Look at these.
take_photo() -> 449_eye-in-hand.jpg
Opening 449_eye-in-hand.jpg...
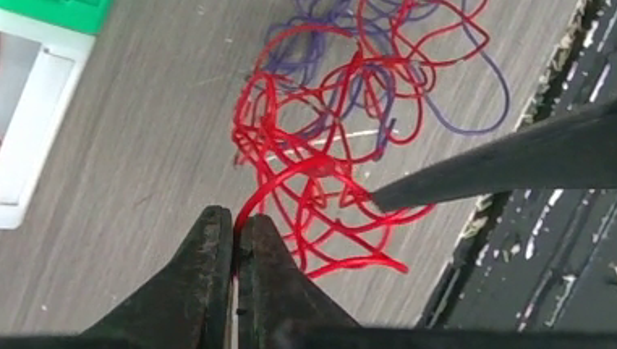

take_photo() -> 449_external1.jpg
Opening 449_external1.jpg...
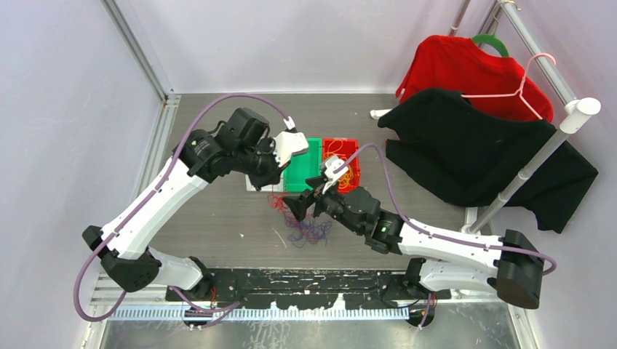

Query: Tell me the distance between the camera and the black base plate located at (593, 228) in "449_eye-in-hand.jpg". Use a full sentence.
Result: The range from the camera to the black base plate located at (593, 228) in "449_eye-in-hand.jpg" is 0.437 m.
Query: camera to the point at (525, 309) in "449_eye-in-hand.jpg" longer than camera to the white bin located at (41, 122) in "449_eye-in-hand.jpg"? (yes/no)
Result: yes
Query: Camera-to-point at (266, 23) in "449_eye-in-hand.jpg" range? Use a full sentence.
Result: The point at (266, 23) in "449_eye-in-hand.jpg" sits 0.398 m from the camera.
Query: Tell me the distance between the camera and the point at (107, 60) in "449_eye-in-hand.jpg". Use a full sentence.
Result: The depth at the point at (107, 60) in "449_eye-in-hand.jpg" is 0.398 m.
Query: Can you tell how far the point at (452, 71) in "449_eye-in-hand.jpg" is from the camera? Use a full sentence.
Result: The point at (452, 71) in "449_eye-in-hand.jpg" lies at roughly 0.411 m from the camera.
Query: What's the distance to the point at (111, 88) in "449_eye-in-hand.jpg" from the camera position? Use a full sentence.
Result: Relative to the camera, the point at (111, 88) in "449_eye-in-hand.jpg" sits at a depth of 0.402 m.
